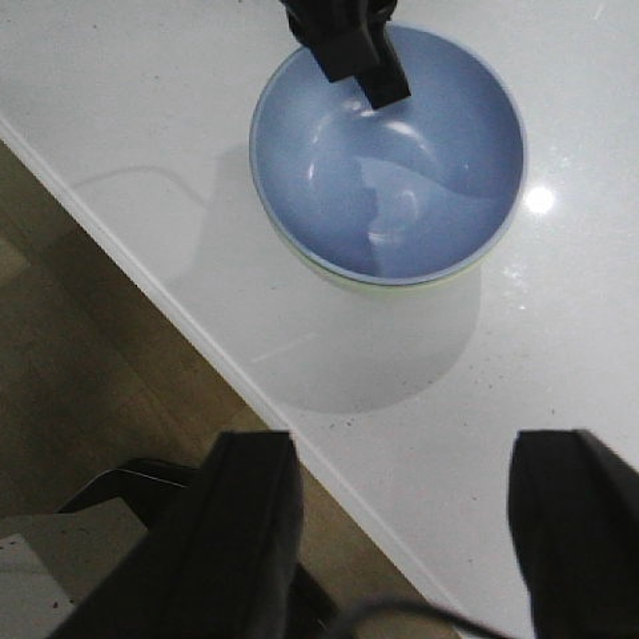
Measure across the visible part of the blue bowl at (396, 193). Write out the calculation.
Real size ≈ 13.5 cm
Edge pixels: (258, 191), (519, 127)
Size in pixels = sqrt((519 - 258)^2 + (191 - 127)^2) = 269 px
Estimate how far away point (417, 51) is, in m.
0.34
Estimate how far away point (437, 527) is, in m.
0.33
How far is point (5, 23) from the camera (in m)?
0.44
